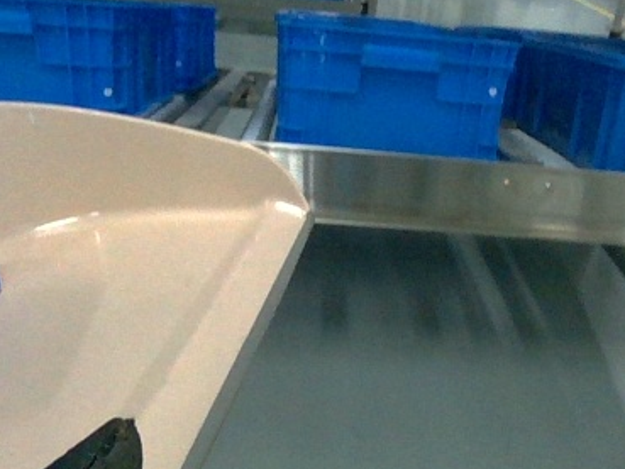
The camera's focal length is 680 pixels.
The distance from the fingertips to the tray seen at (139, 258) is 22.8 centimeters.
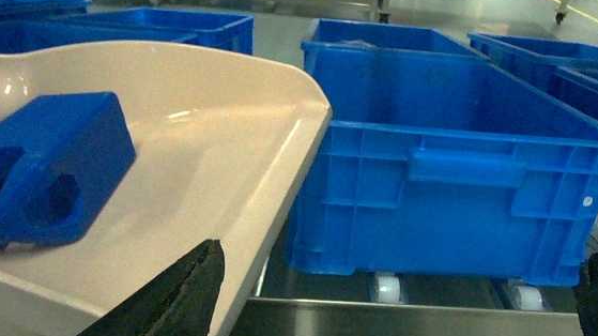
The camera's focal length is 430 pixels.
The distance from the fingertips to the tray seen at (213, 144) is 22.6 centimeters.
